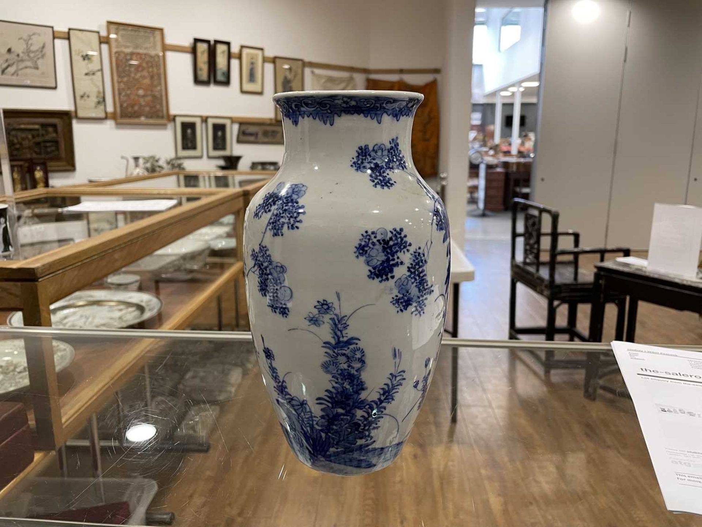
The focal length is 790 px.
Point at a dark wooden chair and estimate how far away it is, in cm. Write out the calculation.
Location: (553, 278)
Endpoints: (533, 202), (573, 367)
Apparent size = √((573 − 533)² + (367 − 202)²) = 170 px
Actual size ≈ 92.0 cm
Distance = focal length × actual size ÷ apparent size = 790 × 92.0 ÷ 170 = 427.5 cm
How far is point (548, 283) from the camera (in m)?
4.142
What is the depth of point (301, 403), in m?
1.749
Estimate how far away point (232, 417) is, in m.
1.991
